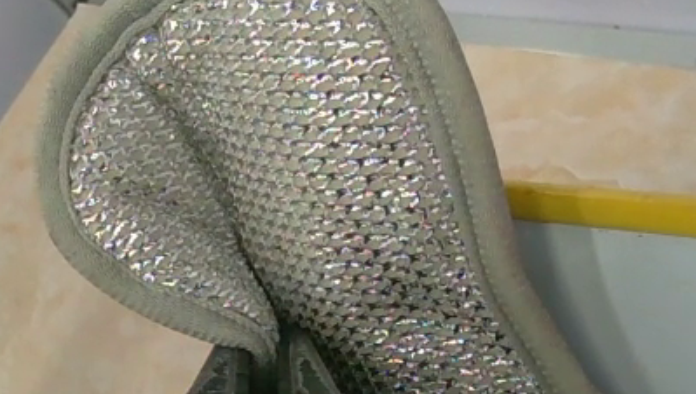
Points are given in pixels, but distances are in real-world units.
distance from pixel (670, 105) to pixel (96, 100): 0.31 m
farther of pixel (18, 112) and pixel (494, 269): pixel (18, 112)
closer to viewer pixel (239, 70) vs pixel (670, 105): pixel (239, 70)
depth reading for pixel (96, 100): 0.13 m
